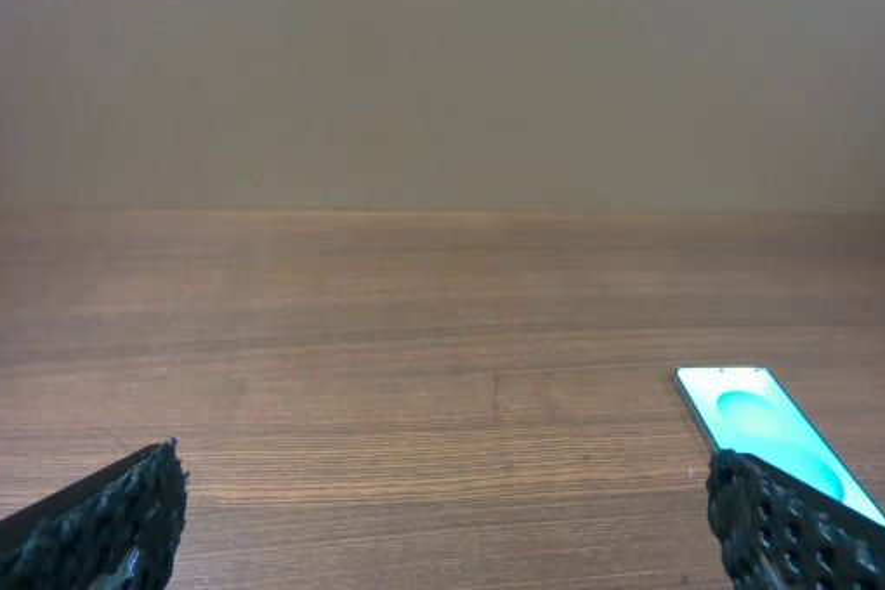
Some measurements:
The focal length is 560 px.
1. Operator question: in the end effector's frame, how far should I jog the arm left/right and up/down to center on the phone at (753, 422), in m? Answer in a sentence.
It's 0.186 m right and 0.164 m down.
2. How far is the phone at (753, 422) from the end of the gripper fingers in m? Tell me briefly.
0.323 m from the fingertips.
